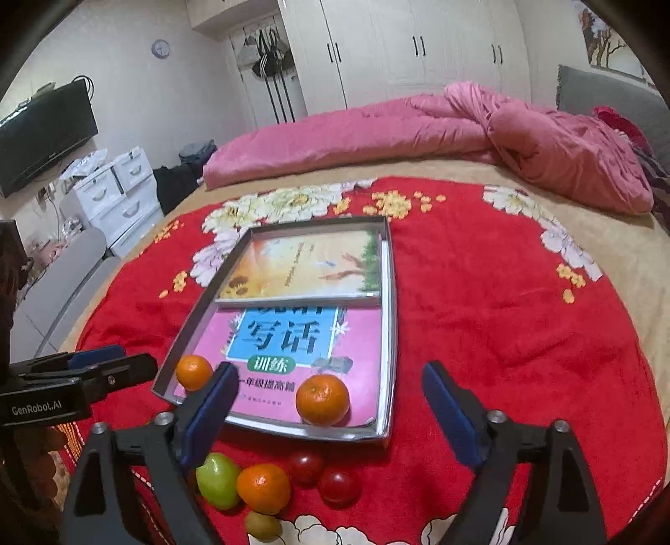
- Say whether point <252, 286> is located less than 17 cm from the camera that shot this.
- no
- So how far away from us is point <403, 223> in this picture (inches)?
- 14.5 in
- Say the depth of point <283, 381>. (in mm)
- 225 mm
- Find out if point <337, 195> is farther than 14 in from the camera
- yes
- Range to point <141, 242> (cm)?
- 60.1 cm
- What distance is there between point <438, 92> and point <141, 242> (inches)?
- 103.9 in
